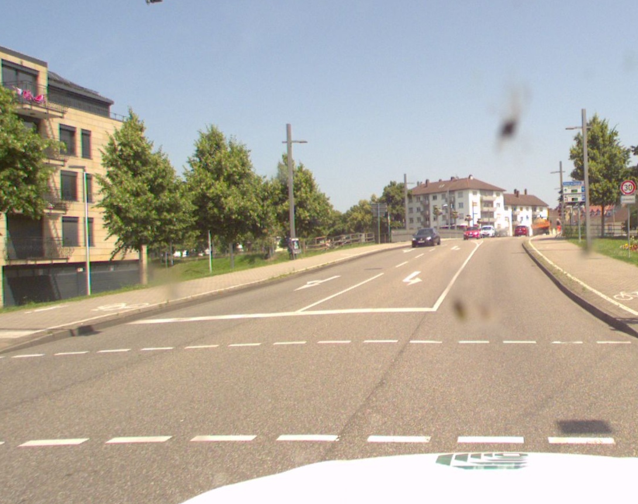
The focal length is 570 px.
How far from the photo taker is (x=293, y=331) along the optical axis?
10.4 meters

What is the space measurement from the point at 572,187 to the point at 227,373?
108 feet

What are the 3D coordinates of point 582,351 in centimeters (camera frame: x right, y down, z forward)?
(359, 137, 716)

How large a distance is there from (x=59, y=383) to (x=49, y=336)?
4.39 metres

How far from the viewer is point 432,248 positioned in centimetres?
3894

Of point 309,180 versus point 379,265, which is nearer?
point 379,265

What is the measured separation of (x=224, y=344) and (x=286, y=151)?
79.7 ft

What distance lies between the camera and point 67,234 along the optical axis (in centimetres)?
3860

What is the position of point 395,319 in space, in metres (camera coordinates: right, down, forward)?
(1.51, 1.27, 10.85)

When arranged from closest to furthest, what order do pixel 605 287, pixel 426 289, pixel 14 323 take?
1. pixel 605 287
2. pixel 14 323
3. pixel 426 289

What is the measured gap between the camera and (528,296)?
13461 millimetres

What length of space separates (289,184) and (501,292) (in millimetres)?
27620

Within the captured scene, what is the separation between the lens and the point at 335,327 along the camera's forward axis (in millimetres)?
10481

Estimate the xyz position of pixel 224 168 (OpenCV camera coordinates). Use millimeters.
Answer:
(-4576, -4473, 33011)

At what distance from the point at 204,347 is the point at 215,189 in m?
22.8

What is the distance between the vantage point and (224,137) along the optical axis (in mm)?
33624

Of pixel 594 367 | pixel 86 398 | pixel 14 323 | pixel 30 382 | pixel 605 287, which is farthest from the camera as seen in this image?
pixel 14 323

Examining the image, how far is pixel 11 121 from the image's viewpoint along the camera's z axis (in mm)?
20097

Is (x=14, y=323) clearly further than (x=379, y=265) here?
No

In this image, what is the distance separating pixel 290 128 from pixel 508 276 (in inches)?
718

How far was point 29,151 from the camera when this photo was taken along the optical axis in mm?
20471

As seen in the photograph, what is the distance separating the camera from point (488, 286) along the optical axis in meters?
16.1

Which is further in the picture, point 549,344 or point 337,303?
point 337,303
